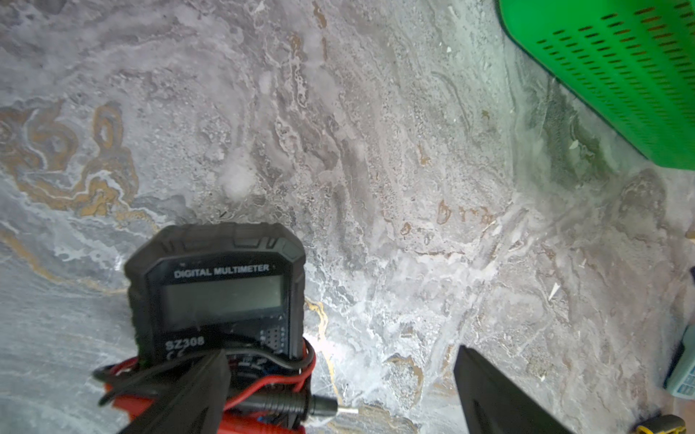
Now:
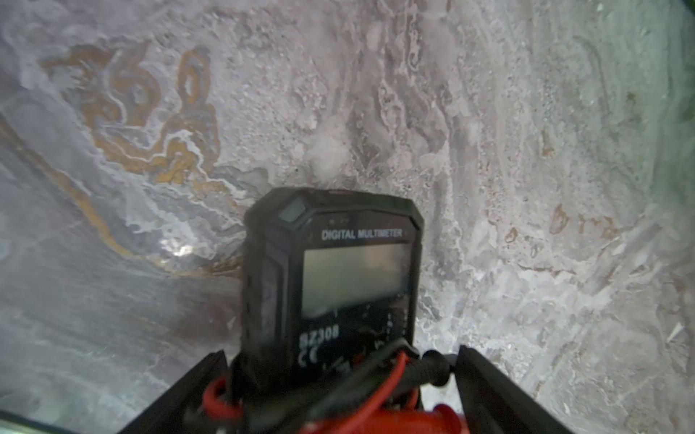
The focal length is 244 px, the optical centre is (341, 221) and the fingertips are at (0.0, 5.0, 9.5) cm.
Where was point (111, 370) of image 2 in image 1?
[51, 385]
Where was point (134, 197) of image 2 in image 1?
[61, 230]
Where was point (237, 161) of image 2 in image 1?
[155, 191]
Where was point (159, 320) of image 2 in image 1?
[95, 334]
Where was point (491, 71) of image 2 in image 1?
[369, 103]
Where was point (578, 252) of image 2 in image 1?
[464, 236]
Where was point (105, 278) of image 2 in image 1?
[38, 303]
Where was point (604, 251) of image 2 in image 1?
[485, 234]
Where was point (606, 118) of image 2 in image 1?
[468, 131]
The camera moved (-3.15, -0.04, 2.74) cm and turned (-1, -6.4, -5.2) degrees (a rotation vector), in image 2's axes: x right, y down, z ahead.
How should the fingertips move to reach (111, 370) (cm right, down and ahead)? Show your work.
Same point in image 1: (51, 385)
Lens distortion: small
Without the rotation = (51, 385) rotated by (1, 6.4, 5.2) degrees = (100, 338)
Shift in y = 338 - 370 = -32 px
Pixels from centre = 338 - 221 = 117 px
Depth = (focal length * move down - pixels from centre * move ahead) / shift = (244 * (-0.04) - 117 * 2.74) / (-32) = (-9.76 - 320.58) / (-32) = -330.34 / (-32) = 10.3 cm
Right of the camera ~ -9.8 cm
Down from the camera ~ 5.9 cm
Offset = (right, down, depth) - fingertips = (-9.8, 5.9, 10.3) - (0.0, 5.0, 9.5) = (-9.8, 0.9, 0.8) cm
Between the fingers? no
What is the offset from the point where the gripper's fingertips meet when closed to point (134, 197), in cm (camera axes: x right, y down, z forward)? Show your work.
Same point in image 1: (61, 230)
Lens distortion: small
Without the rotation = (61, 230) rotated by (1, 6.4, 5.2) degrees = (118, 203)
Shift in x = 118 - 134 = -16 px
Pixels from centre = 118 - 341 = -223 px
Depth = (focal length * move right - pixels from centre * move ahead) / shift = (244 * (-3.15) - (-223) * 2.74) / (-16) = (-768.6 - (-611.02)) / (-16) = -157.58 / (-16) = 9.8 cm
Right of the camera = (x - centre x) * depth / focal length = (134 - 341) * 9.8 / 244 = -8.3 cm
Down from the camera = (y - centre y) * depth / focal length = (197 - 221) * 9.8 / 244 = -1.0 cm
Offset = (right, down, depth) - fingertips = (-8.3, -1.0, 9.8) - (0.0, 5.0, 9.5) = (-8.3, -6.0, 0.3) cm
Between the fingers? no
